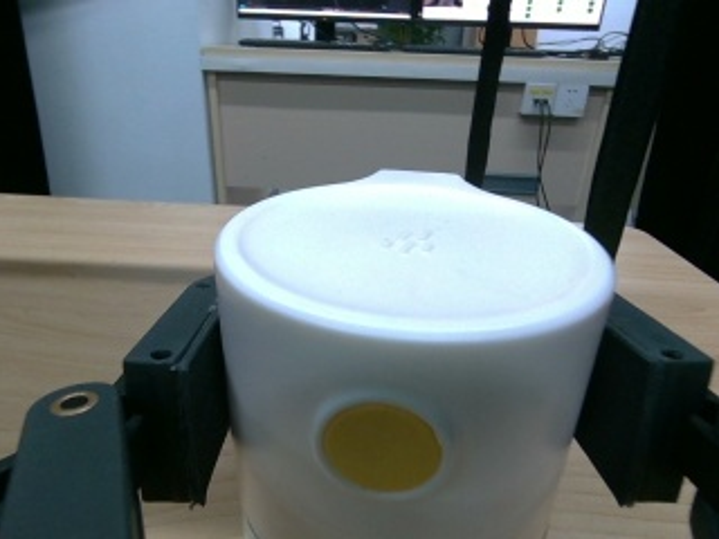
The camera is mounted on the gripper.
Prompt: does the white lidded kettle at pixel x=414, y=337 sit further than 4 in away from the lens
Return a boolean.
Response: false

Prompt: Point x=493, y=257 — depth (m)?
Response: about 0.07 m

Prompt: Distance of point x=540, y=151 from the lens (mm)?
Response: about 1429 mm

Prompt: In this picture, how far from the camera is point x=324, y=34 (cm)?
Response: about 166 cm

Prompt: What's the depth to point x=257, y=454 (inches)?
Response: about 3 in

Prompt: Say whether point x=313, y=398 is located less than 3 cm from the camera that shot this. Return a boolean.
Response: false

